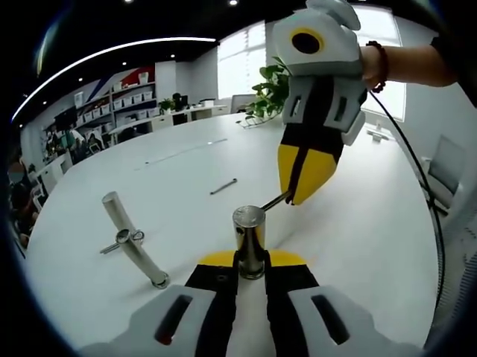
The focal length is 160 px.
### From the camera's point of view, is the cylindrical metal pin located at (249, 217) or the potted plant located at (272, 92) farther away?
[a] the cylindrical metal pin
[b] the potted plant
[b]

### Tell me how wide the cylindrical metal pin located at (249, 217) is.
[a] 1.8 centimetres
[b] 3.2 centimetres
[a]

